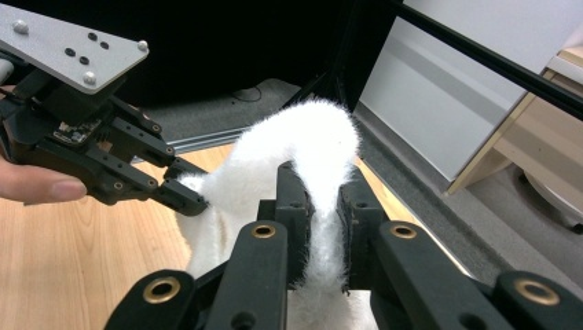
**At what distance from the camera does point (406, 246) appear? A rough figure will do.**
0.06m

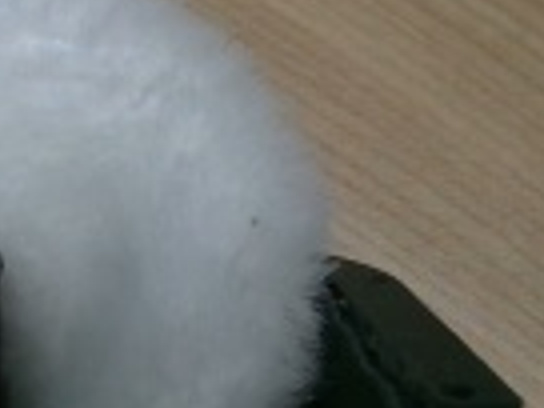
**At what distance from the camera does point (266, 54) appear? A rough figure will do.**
0.13m

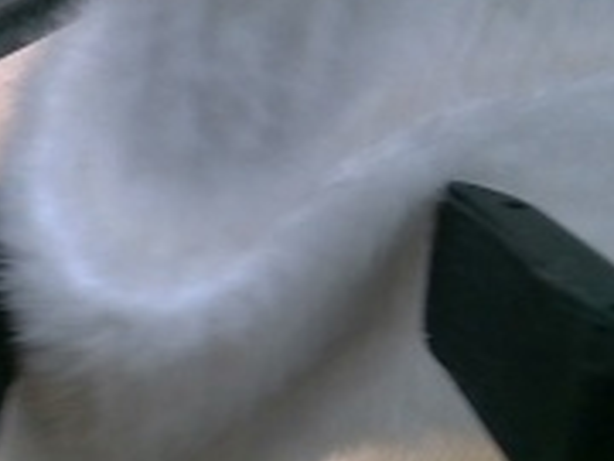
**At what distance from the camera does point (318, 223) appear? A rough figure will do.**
0.10m

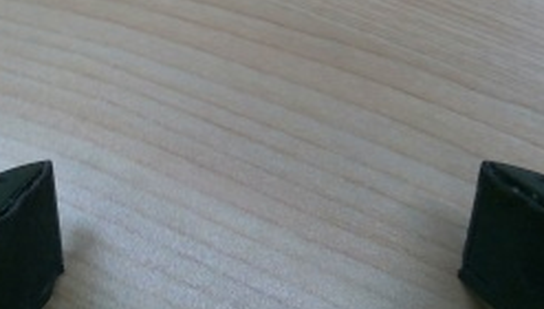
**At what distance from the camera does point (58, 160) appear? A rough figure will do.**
0.11m

